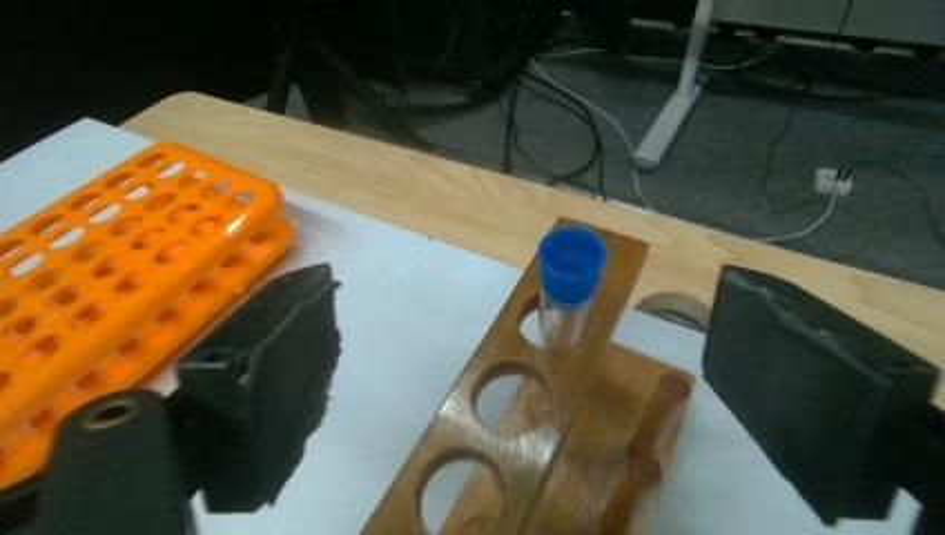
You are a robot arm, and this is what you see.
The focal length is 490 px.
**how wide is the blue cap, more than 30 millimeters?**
no

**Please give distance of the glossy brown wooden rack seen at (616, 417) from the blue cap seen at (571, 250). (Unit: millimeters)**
111

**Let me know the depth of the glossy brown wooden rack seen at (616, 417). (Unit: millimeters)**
202

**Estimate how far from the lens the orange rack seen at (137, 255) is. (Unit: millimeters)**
250

